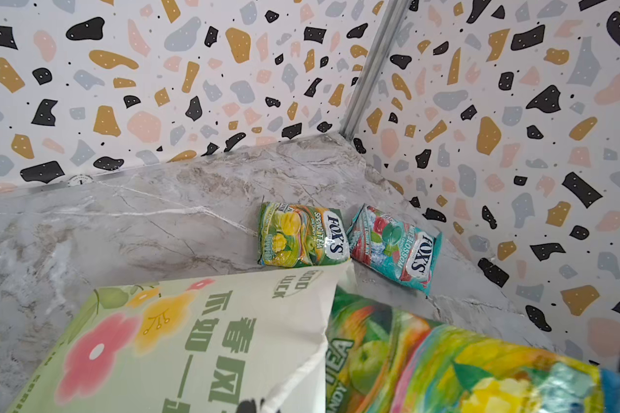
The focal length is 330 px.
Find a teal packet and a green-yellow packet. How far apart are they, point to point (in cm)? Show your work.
Teal packet: at (393, 248), depth ≈ 53.2 cm
Green-yellow packet: at (302, 235), depth ≈ 51.0 cm
Difference across the image ≈ 15.1 cm
Depth difference = 53.2 - 51.0 = 2.2 cm
Distance = sqrt(difference across the image^2 + depth difference^2) = sqrt(15.1^2 + 2.2^2) = 15.3 cm
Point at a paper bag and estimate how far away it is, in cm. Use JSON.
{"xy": [153, 358], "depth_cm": 18.9}
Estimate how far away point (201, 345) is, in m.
0.178
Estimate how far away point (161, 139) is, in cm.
60.2
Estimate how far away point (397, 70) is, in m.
0.707
